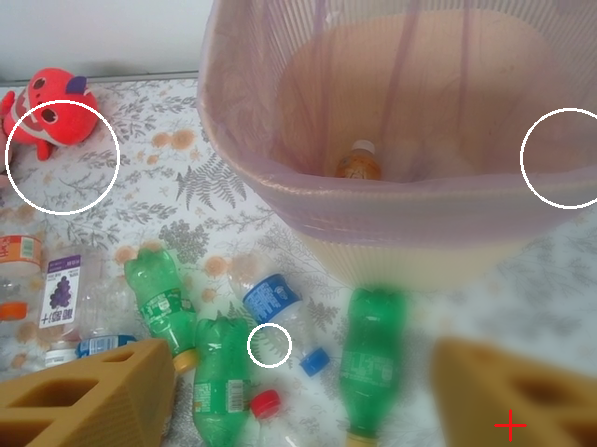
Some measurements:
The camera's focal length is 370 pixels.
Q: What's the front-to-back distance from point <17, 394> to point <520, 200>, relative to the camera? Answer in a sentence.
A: In this image, point <520, 200> is behind point <17, 394> by roughly 9.1 centimeters.
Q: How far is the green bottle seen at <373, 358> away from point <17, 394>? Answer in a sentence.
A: A straight line from the green bottle seen at <373, 358> to point <17, 394> would be 33.7 centimeters long.
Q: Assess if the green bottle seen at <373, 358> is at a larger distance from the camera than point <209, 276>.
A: no
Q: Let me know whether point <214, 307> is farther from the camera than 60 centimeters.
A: no
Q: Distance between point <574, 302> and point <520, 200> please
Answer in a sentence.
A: The 3D distance between point <574, 302> and point <520, 200> comes to 32.6 centimeters.
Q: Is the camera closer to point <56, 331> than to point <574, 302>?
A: no
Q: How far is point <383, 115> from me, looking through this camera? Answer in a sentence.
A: The z-distance from the camera to point <383, 115> is 45.4 centimeters.
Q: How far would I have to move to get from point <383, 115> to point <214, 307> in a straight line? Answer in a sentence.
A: The estimated distance from point <214, 307> to point <383, 115> is 32.5 centimeters.
